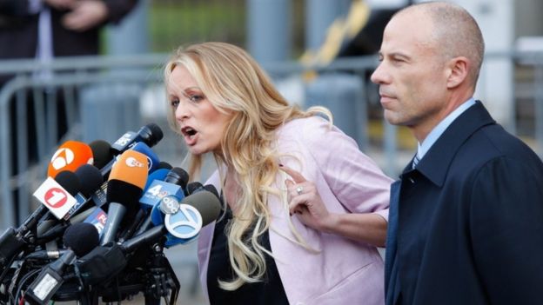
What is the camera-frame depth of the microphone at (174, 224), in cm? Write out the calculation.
Opposite edges: (81, 278), (219, 200)
True size across the line of sight ≈ 39.4 cm
Apparent size = sqrt((219 - 81)^2 + (278 - 200)^2) = 159 px
Focal length ≈ 2370 px
Distance from the camera = focal length * true size / apparent size = 2370 * 39.4 / 159 = 587.3 cm
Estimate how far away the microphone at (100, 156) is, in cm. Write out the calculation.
Opposite edges: (100, 139), (100, 168)
True size across the line of sight ≈ 8.6 cm
Apparent size = 168 - 139 = 29 px
Distance from the camera = focal length * true size / apparent size = 2370 * 8.6 / 29 = 702.8 cm
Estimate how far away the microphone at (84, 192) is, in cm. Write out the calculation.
Opposite edges: (100, 170), (62, 218)
True size across the line of sight ≈ 16.7 cm
Apparent size = sqrt((100 - 62)^2 + (218 - 170)^2) = 61 px
Distance from the camera = focal length * true size / apparent size = 2370 * 16.7 / 61 = 648.8 cm
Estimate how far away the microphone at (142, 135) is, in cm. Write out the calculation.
Opposite edges: (111, 150), (162, 131)
True size across the line of sight ≈ 16.5 cm
Apparent size = sqrt((162 - 111)^2 + (150 - 131)^2) = 54 px
Distance from the camera = focal length * true size / apparent size = 2370 * 16.5 / 54 = 724.2 cm
